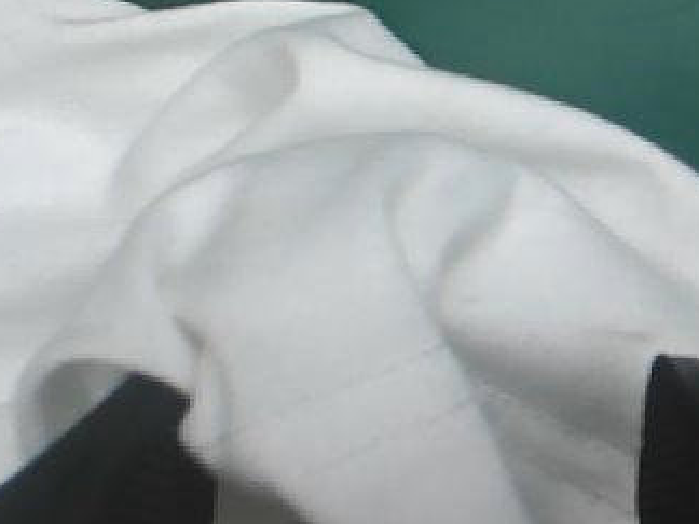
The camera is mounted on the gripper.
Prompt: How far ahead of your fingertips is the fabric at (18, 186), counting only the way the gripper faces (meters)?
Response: 0.060 meters

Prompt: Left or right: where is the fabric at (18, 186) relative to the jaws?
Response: Left

